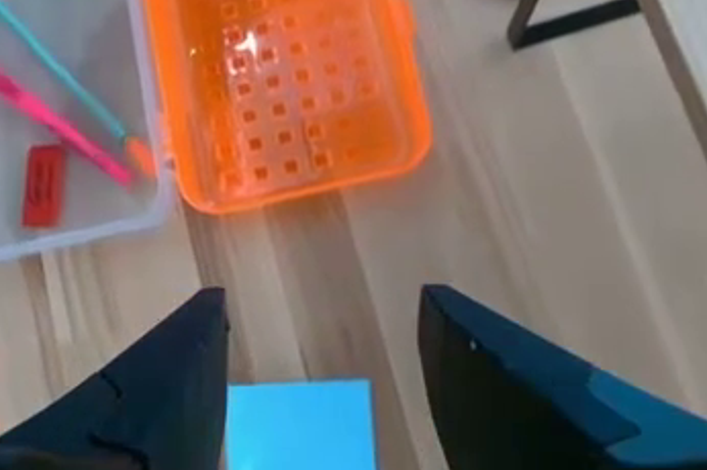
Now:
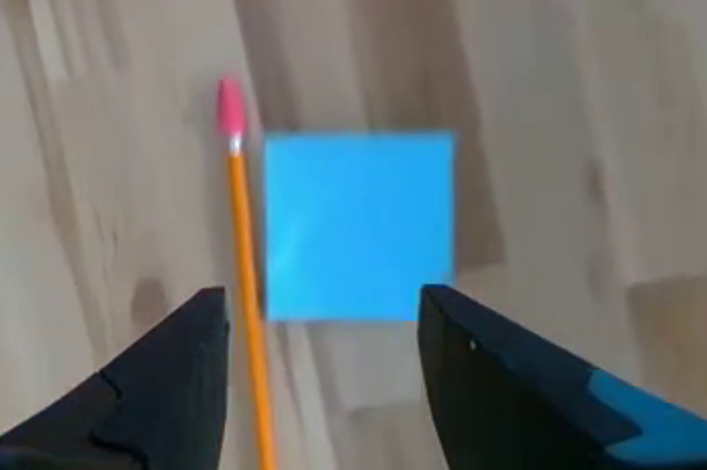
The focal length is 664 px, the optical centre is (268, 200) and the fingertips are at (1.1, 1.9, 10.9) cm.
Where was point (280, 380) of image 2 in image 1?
out of view
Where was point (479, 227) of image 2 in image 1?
[396, 456]
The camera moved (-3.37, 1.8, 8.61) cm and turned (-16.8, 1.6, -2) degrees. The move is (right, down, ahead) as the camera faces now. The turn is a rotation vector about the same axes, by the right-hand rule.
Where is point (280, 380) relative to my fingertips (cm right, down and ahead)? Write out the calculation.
In image 1: out of view, so can't triangulate
Depth ~ 28.8 cm
Right of the camera = (x - centre x) * depth / focal length = (280 - 268) * 28.8 / 664 = 0.5 cm
Down from the camera = (y - centre y) * depth / focal length = (380 - 200) * 28.8 / 664 = 7.8 cm
Offset = (right, down, depth) - fingertips = (0.5, 7.8, 28.8) - (1.1, 1.9, 10.9) = (-0.6, 5.9, 17.9) cm
Between the fingers? no
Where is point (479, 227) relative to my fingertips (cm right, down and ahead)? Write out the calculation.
In image 1: (396, 456)
Lens distortion: small
Without the rotation = (396, 456) rotated by (16.8, -1.6, 2) degrees = (364, 253)
Disparity in x = 364 - 479 = -115 px
Pixels from centre = 364 - 268 = 96 px
Depth = (focal length * move right - pixels from centre * move ahead) / disparity = (664 * (-3.37) - 96 * 8.61) / (-115) = (-2237.68 - 826.56) / (-115) = -3064.24 / (-115) = 26.6 cm
Right of the camera = (x - centre x) * depth / focal length = (479 - 268) * 26.6 / 664 = 8.5 cm
Down from the camera = (y - centre y) * depth / focal length = (227 - 200) * 26.6 / 664 = 1.1 cm
Offset = (right, down, depth) - fingertips = (8.5, 1.1, 26.6) - (1.1, 1.9, 10.9) = (7.4, -0.8, 15.7) cm
Between the fingers? no
